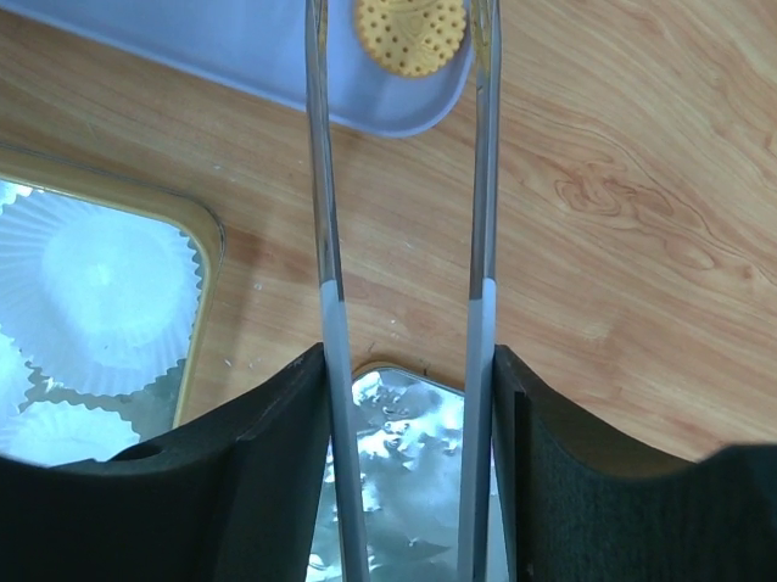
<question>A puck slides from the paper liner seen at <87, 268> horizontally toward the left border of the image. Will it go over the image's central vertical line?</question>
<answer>no</answer>
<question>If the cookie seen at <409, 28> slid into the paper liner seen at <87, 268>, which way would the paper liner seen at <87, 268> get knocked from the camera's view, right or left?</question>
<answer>left</answer>
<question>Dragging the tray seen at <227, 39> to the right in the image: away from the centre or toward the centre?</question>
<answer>toward the centre</answer>
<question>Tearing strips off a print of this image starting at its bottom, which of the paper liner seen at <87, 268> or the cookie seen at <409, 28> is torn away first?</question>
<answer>the paper liner</answer>
